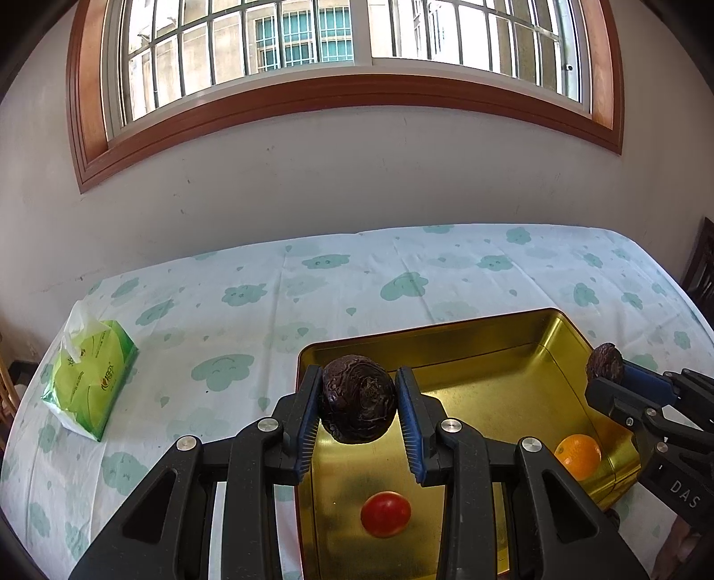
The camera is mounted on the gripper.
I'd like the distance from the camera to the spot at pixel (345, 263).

around 0.383 m

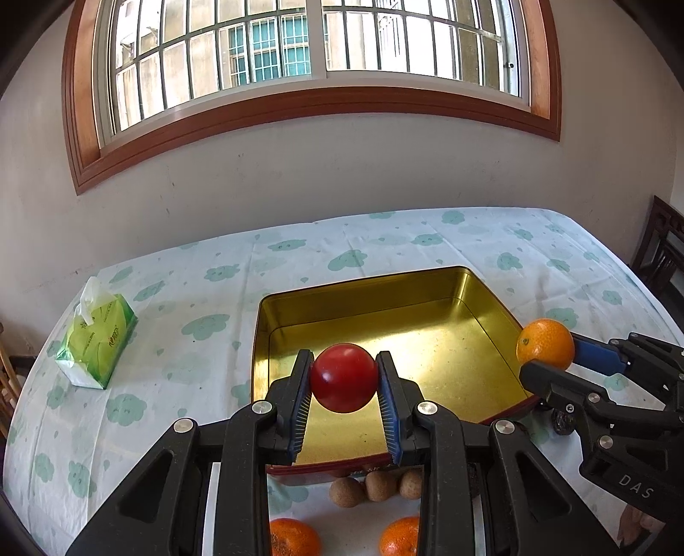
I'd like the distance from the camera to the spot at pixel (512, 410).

around 0.146 m

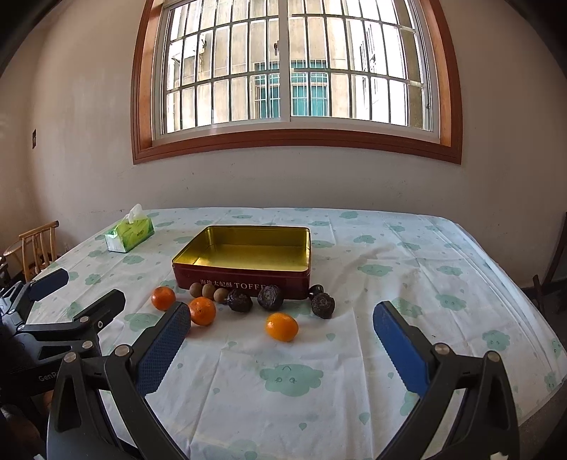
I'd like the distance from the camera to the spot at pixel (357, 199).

around 0.825 m

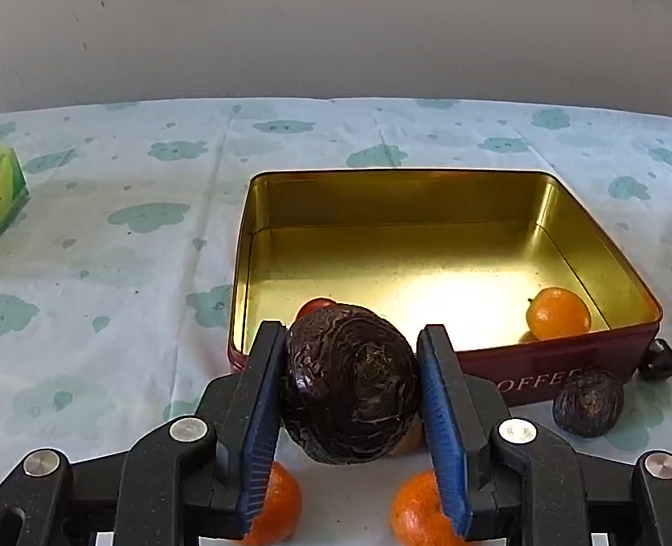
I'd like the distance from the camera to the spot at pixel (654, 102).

around 0.741 m

